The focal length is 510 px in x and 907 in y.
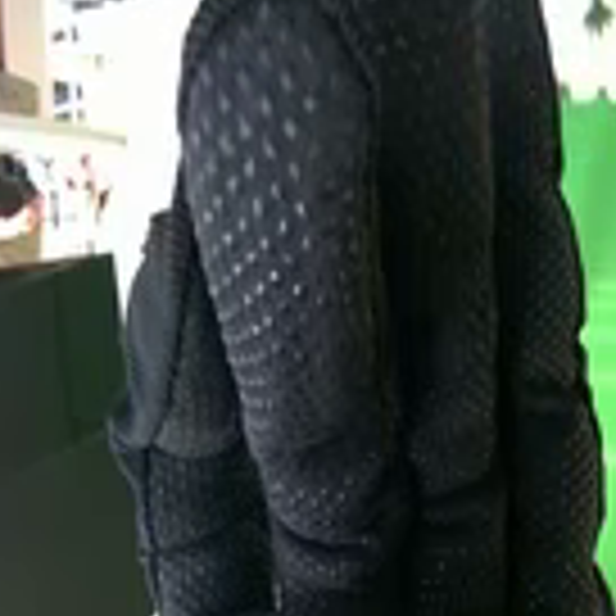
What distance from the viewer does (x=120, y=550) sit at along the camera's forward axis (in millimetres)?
765

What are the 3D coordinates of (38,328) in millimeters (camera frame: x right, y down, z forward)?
(-328, 16, 687)

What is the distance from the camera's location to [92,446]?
734 millimetres

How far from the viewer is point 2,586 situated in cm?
65.3

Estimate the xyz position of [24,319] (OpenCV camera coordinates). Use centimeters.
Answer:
(-33.8, 1.0, 67.6)

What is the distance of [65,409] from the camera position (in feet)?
2.323

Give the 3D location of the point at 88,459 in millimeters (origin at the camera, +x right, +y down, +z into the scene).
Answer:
(-291, 117, 731)

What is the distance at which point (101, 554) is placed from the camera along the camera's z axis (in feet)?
2.442

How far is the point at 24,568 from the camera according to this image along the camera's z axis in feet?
2.198

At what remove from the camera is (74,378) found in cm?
71.7

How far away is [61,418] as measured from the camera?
70.3cm

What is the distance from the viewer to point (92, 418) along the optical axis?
73.4 centimetres
